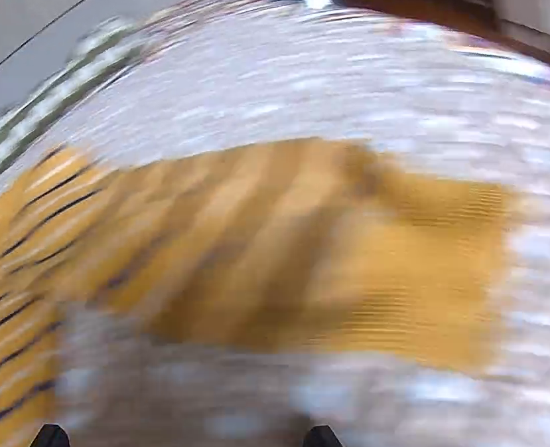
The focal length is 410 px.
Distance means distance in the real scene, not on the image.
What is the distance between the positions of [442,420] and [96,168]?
24.4cm

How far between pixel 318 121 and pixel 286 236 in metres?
0.064

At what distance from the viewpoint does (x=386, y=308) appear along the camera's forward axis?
11.0cm

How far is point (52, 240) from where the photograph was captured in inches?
8.48

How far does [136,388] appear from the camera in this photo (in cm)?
12.3

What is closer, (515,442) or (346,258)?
(515,442)

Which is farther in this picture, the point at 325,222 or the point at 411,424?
the point at 325,222

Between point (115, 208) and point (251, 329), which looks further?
point (115, 208)

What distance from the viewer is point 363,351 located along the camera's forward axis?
0.104 m

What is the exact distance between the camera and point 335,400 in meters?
0.097

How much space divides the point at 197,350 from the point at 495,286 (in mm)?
94

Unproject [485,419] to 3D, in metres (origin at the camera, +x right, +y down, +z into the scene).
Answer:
(0.053, 0.041, 0.080)

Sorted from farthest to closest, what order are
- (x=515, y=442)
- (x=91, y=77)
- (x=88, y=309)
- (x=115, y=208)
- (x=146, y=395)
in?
(x=91, y=77) → (x=115, y=208) → (x=88, y=309) → (x=146, y=395) → (x=515, y=442)

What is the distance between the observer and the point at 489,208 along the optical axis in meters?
0.118

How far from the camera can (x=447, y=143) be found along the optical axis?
0.141 metres

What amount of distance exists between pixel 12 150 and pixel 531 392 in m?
0.526

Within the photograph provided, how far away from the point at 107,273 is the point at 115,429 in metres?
0.075

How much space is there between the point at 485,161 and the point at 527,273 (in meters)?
0.046

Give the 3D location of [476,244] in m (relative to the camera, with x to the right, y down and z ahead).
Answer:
(0.061, 0.003, 0.112)

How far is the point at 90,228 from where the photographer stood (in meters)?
0.203

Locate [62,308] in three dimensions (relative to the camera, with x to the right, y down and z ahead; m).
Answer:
(-0.098, 0.037, 0.168)

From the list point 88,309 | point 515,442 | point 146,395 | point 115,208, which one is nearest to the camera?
point 515,442

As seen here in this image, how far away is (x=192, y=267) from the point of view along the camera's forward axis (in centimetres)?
15.0
